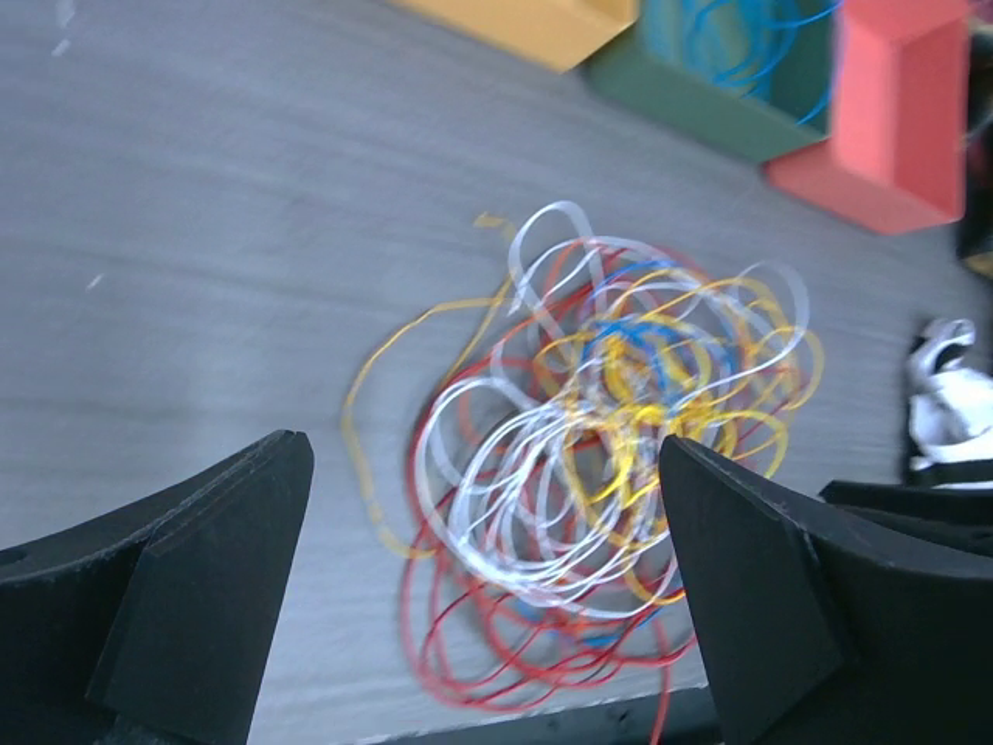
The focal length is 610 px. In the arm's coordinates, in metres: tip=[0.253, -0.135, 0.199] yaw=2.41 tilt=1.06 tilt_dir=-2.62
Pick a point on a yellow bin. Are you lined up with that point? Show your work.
Yellow bin: pixel (550, 31)
Where the gripper would land if lowered vertically: (310, 443)
Offset right in the image ≈ 0.118 m
Offset up in the image ≈ 0.237 m
Image right, in the arm's axes = (cos(yaw), sin(yaw)) = (cos(2.41), sin(2.41)) = (-0.744, 0.668)
Image up, in the arm's axes = (-sin(yaw), cos(yaw)) = (-0.668, -0.744)
Move = offset right × image right + offset up × image up = 0.118 × (-0.744, 0.668) + 0.237 × (-0.668, -0.744) = (-0.246, -0.098) m
New position = tip + move = (0.253, -0.135) + (-0.246, -0.098) = (0.007, -0.233) m
Distance to move = √((-0.246)² + (-0.098)²) = 0.265 m
Lined up (within 0.02 m)? 0.265 ≥ 0.02, so no
